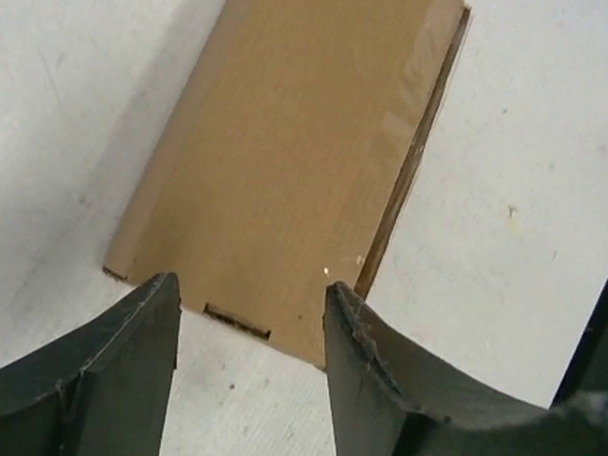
Q1. What is the distance between the camera and point (319, 233)?
A1. 8.9 inches

Q2. Which is the more faraway one, point (15, 385) or the express box at (301, 117)?
A2. the express box at (301, 117)

Q3. Distance, the express box at (301, 117) to point (72, 274)?
A3. 4.5 inches

Q4. How far into the scene is point (230, 447), counting from the camera?
A4. 10.6 inches

Q5. Which is nearest the camera out of point (266, 154) and point (484, 3)?
A5. point (266, 154)

